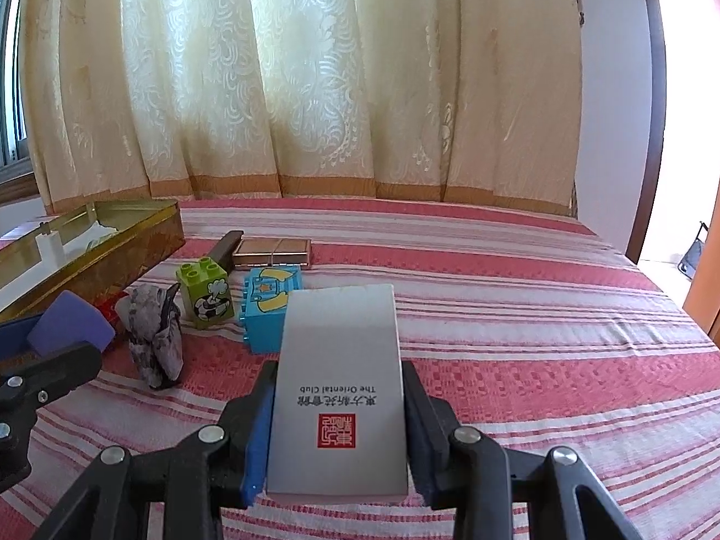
Q: Edge to edge, how wide is the white box located at (341, 388) (inches)? Format: JSON
A: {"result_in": 1.5}
Q: How long would a straight line from the purple block located at (70, 325) to the white box located at (341, 388) be (inches)? Format: JSON
A: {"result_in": 5.0}
